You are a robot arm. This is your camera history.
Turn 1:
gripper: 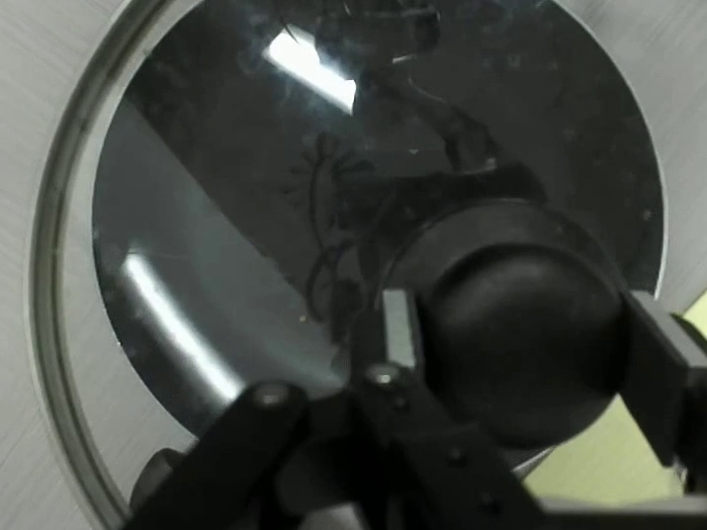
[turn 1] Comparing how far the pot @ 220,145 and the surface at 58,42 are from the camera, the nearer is the pot @ 220,145.
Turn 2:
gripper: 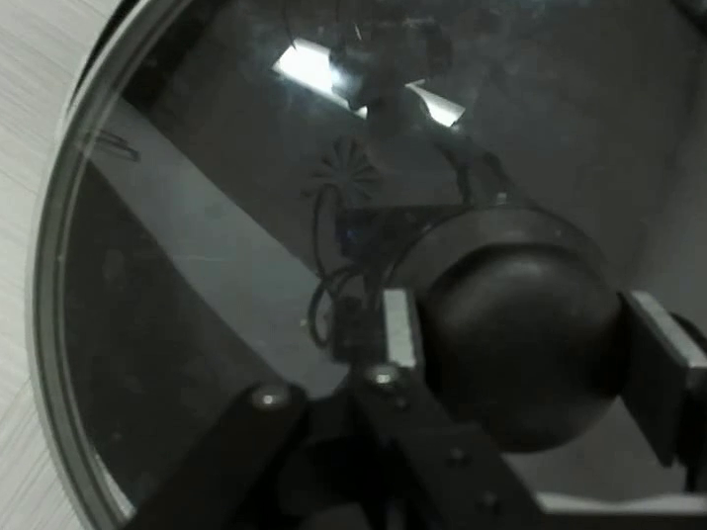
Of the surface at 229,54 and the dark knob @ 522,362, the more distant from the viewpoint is the surface at 229,54.
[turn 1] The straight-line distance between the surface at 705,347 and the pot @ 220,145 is 5in.
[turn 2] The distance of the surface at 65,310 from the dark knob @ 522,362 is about 5in.
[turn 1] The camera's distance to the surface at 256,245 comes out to 8in.
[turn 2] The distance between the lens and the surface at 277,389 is 5in.
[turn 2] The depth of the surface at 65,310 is 9in.
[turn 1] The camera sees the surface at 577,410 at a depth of 6in.
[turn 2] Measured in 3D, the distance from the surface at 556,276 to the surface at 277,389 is 3in.
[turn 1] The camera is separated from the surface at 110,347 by 17in.
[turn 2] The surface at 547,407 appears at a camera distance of 6in.
